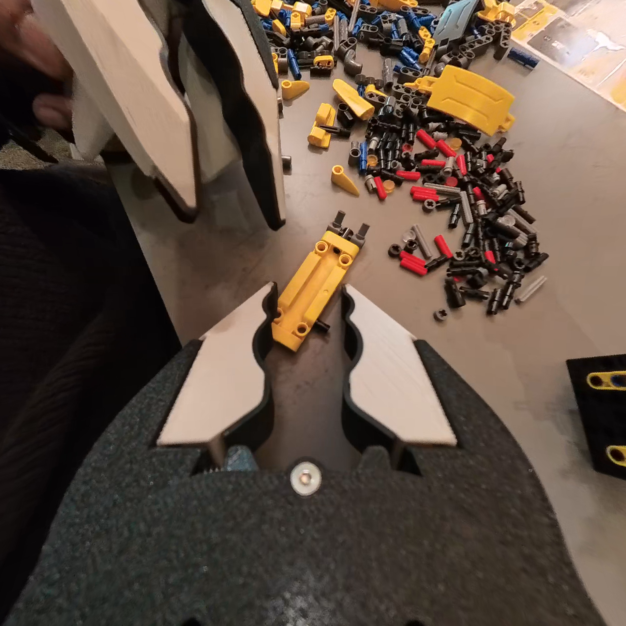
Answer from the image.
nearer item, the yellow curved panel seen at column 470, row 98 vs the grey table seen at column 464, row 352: grey table
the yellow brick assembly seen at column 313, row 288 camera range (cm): 15.1
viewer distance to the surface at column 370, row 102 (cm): 18.9
